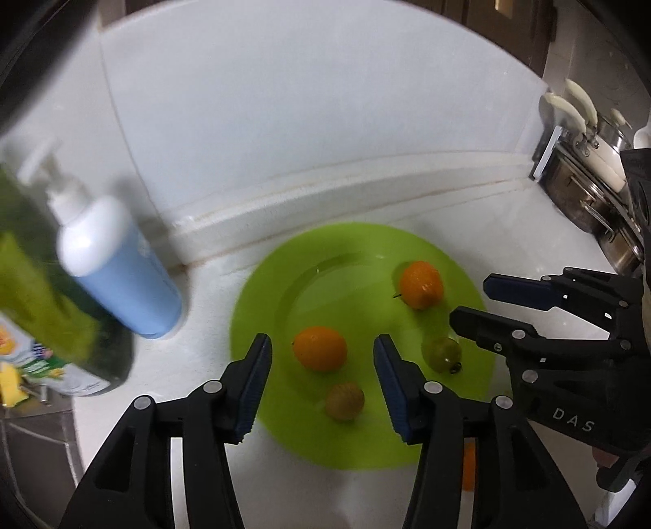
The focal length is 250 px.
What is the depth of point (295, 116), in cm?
18.3
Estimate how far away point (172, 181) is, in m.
0.178
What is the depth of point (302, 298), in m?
0.214
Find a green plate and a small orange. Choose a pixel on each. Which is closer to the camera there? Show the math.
Green plate: pixel (335, 276), depth ≈ 22.9 cm
Small orange: pixel (320, 348), depth ≈ 16.2 cm
Comparison: 16.2 < 22.9
Closer: small orange
